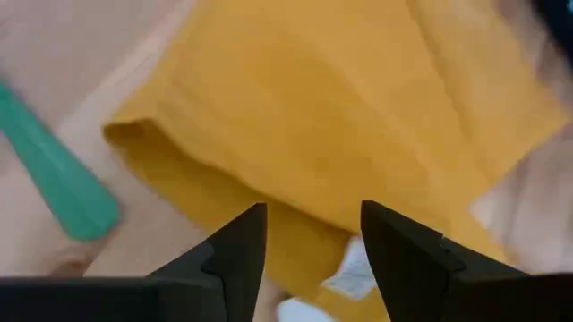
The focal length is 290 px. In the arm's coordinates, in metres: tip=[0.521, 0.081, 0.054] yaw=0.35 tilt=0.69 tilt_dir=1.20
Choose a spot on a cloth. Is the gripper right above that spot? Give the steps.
Cloth: pixel (317, 105)
Going straight down, the gripper lands at: (264, 212)
Gap right in the image ~ 0.030 m
Gap up in the image ~ 0.061 m
Image right, in the arm's axes = (cos(yaw), sin(yaw)) = (cos(0.35), sin(0.35)) = (0.939, 0.343)
Image up, in the arm's axes = (-sin(yaw), cos(yaw)) = (-0.343, 0.939)
Move = gap right * image right + gap up * image up = 0.030 * (0.939, 0.343) + 0.061 * (-0.343, 0.939) = (0.007, 0.068) m
New position = tip + move = (0.521, 0.081) + (0.007, 0.068) = (0.528, 0.149) m
Distance to move = sqrt(0.007**2 + 0.068**2) = 0.068 m
Lined up (within 0.02 m)? 0.068 >= 0.02, so no
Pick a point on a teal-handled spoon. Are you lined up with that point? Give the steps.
Teal-handled spoon: pixel (81, 201)
Going straight down, the gripper lands at: (264, 212)
Gap right in the image ~ -0.080 m
Gap up in the image ~ 0.005 m
Image right, in the arm's axes = (cos(yaw), sin(yaw)) = (cos(0.35), sin(0.35)) = (0.939, 0.343)
Image up, in the arm's axes = (-sin(yaw), cos(yaw)) = (-0.343, 0.939)
Move = gap right * image right + gap up * image up = -0.080 * (0.939, 0.343) + 0.005 * (-0.343, 0.939) = (-0.077, -0.023) m
New position = tip + move = (0.521, 0.081) + (-0.077, -0.023) = (0.444, 0.058) m
Distance to move = sqrt((-0.077)**2 + (-0.023)**2) = 0.080 m
Lined up (within 0.02 m)? 0.080 >= 0.02, so no
